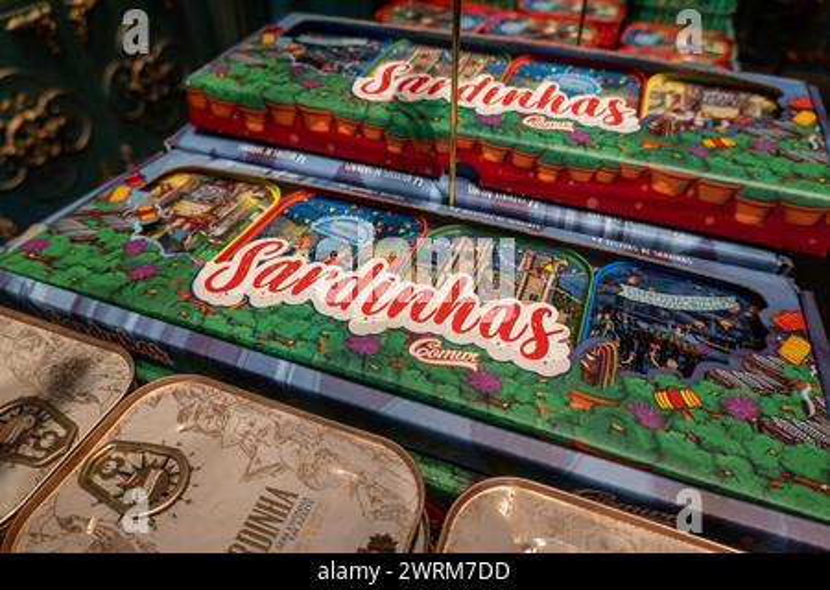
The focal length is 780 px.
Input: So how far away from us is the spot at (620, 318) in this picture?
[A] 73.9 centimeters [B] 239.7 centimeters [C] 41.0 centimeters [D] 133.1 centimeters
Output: C
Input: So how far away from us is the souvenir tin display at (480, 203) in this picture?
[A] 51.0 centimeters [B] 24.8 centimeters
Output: A
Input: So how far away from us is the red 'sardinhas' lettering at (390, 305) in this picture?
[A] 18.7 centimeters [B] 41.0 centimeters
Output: B
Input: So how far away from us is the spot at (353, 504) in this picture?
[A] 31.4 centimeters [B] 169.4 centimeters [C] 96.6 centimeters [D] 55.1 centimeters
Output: A
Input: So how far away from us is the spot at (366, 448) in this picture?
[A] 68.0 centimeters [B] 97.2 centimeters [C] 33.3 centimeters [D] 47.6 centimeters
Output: C
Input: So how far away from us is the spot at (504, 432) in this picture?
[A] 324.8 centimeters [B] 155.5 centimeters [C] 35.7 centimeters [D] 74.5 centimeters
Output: C
